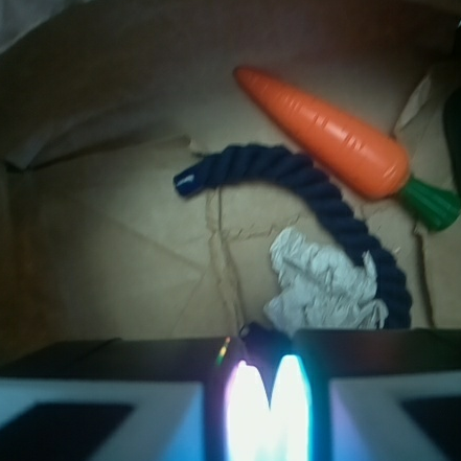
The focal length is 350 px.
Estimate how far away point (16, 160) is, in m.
0.160
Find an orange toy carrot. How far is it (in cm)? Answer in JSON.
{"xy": [366, 159], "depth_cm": 16.4}
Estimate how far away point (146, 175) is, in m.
0.187
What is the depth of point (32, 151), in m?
0.166
